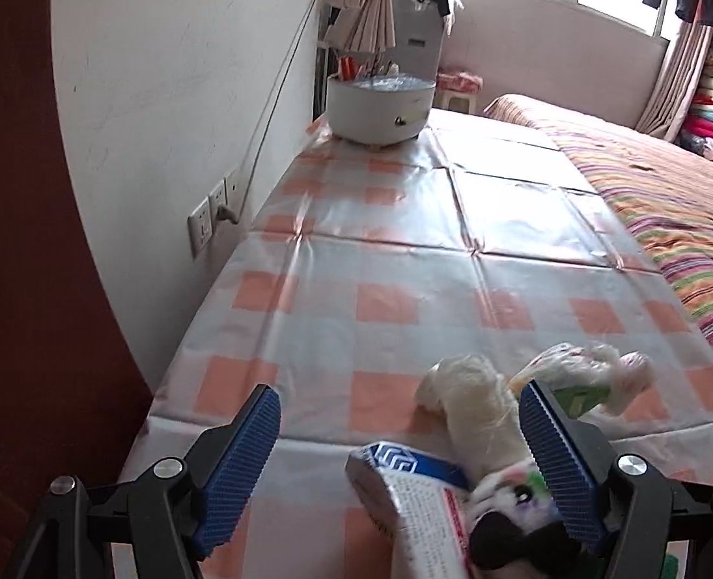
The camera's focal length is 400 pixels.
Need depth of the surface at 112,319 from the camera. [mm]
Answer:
around 239 millimeters
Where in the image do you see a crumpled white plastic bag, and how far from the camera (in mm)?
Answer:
475,400, 219 millimeters
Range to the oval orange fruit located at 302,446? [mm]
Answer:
not in view
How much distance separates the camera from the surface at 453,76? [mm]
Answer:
around 2092 millimeters
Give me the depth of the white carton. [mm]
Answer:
around 131 millimeters
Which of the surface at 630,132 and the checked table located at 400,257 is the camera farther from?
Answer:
the surface at 630,132
